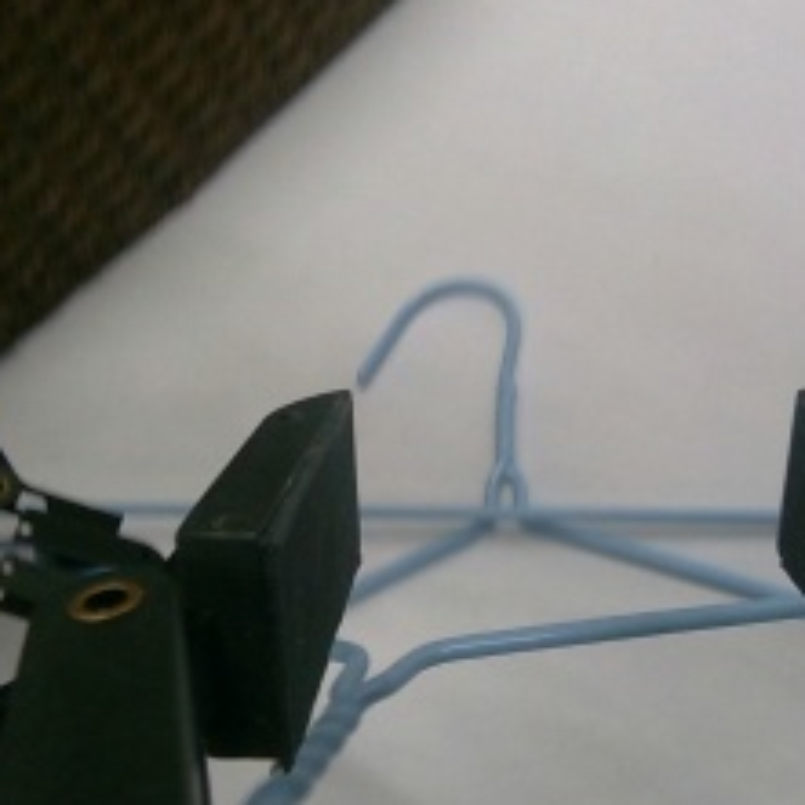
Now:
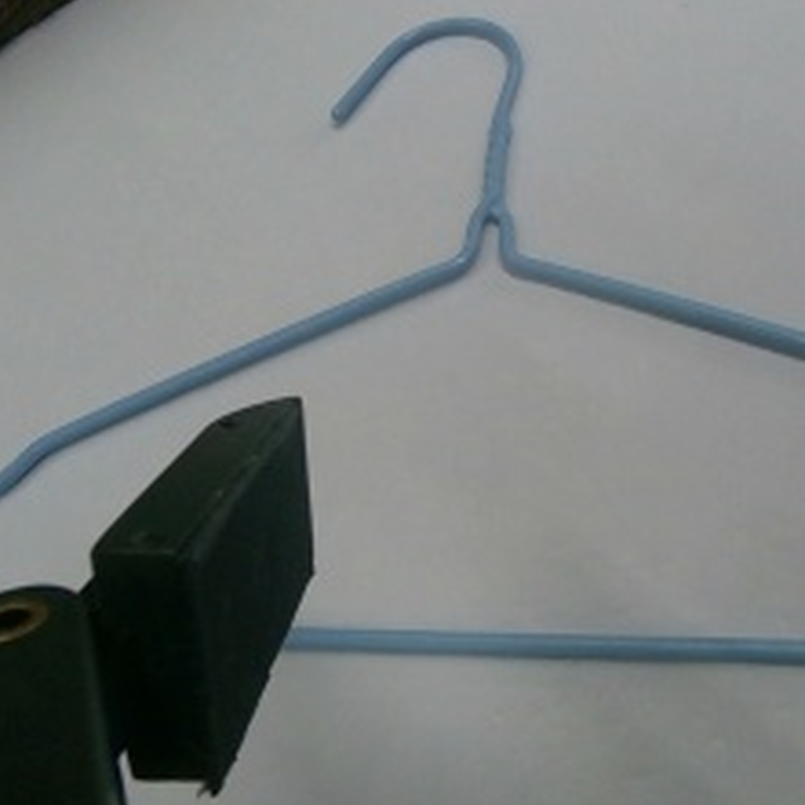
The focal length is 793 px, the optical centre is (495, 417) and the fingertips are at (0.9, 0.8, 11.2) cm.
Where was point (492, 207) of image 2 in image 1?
[505, 468]
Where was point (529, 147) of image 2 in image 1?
[532, 408]
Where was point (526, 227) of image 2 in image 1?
[535, 486]
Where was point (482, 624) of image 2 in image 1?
out of view
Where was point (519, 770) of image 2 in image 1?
out of view
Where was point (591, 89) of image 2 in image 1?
[582, 346]
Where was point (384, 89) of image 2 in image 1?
[401, 347]
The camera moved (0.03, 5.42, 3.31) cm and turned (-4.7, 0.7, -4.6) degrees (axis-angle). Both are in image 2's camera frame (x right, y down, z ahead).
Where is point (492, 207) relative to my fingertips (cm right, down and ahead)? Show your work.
Match in image 1: (505, 468)
Lens distortion: small
Corrected for the turn = (505, 468) rotated by (4.7, -0.7, 4.6) degrees = (494, 403)
Parallax in y = 403 - 207 = 196 px
Pixels from centre = 403 - 417 = -14 px
Depth = (focal length * move down - pixels from centre * move ahead) / parallax = (793 * 5.42 - (-14) * 3.31) / 196 = (4298.06 - (-46.34)) / 196 = 4344.4 / 196 = 22.2 cm
Right of the camera = (x - centre x) * depth / focal length = (492 - 495) * 22.2 / 793 = -0.1 cm
Down from the camera = (y - centre y) * depth / focal length = (207 - 417) * 22.2 / 793 = -5.9 cm
Offset = (right, down, depth) - fingertips = (-0.1, -5.9, 22.2) - (0.9, 0.8, 11.2) = (-1.0, -6.7, 11.0) cm
If I closed now, would that point be between the fingertips? no
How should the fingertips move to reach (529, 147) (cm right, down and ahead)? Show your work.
Match in image 1: (532, 408)
Lens distortion: small
Corrected for the turn = (532, 408) rotated by (4.7, -0.7, 4.6) degrees = (526, 345)
Parallax in y = 345 - 147 = 198 px
Pixels from centre = 345 - 417 = -72 px
Depth = (focal length * move down - pixels from centre * move ahead) / parallax = (793 * 5.42 - (-72) * 3.31) / 198 = (4298.06 - (-238.32)) / 198 = 4536.38 / 198 = 22.9 cm
Right of the camera = (x - centre x) * depth / focal length = (529 - 495) * 22.9 / 793 = 1.0 cm
Down from the camera = (y - centre y) * depth / focal length = (147 - 417) * 22.9 / 793 = -7.8 cm
Offset = (right, down, depth) - fingertips = (1.0, -7.8, 22.9) - (0.9, 0.8, 11.2) = (0.1, -8.6, 11.7) cm
If I closed now, would that point be between the fingertips? no
